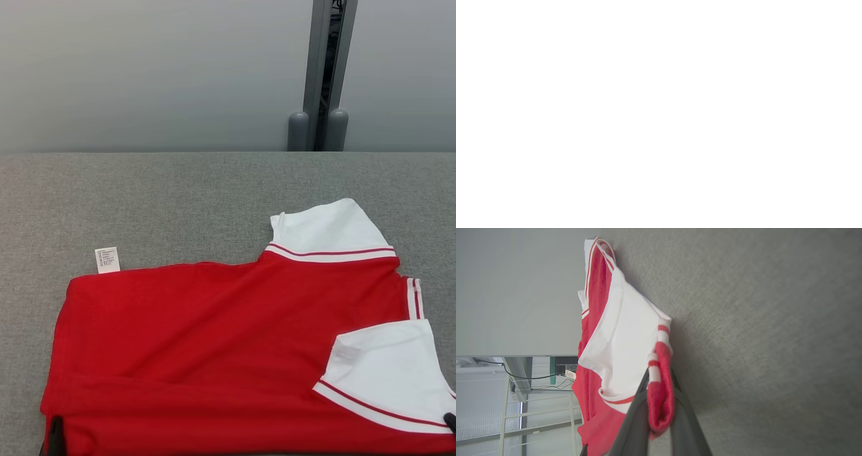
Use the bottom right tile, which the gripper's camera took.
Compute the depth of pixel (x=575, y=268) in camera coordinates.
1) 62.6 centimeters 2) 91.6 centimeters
1) 62.6 centimeters
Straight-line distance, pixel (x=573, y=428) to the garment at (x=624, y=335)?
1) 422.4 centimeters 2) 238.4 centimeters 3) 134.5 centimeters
2) 238.4 centimeters
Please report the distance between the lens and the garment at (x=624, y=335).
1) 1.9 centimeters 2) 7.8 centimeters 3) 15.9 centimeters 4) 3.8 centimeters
3) 15.9 centimeters
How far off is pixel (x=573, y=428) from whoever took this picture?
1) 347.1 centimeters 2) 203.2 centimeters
2) 203.2 centimeters
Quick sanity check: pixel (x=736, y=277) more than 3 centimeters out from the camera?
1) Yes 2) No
1) Yes
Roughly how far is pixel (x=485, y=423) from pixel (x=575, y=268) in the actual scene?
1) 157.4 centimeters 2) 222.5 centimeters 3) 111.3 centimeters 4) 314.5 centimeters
2) 222.5 centimeters
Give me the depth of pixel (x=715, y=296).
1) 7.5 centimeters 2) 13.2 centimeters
1) 7.5 centimeters
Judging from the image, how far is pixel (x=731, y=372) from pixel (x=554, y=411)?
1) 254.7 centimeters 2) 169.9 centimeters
1) 254.7 centimeters
